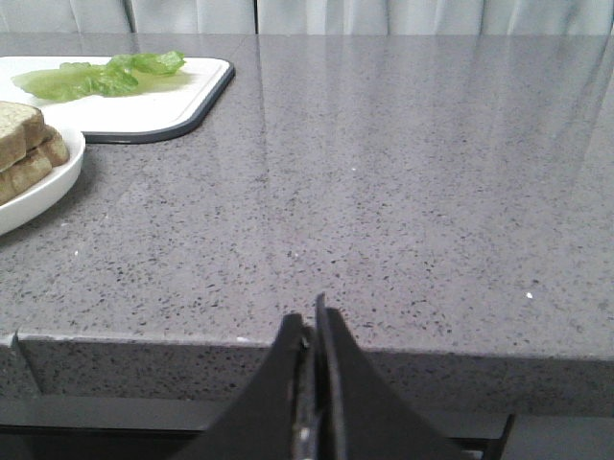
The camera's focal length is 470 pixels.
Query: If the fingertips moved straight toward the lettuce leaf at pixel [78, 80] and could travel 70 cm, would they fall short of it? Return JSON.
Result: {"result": false}
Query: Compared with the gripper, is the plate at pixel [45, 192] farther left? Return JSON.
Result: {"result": true}
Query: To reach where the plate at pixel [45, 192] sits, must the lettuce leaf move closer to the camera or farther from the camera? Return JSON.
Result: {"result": "closer"}
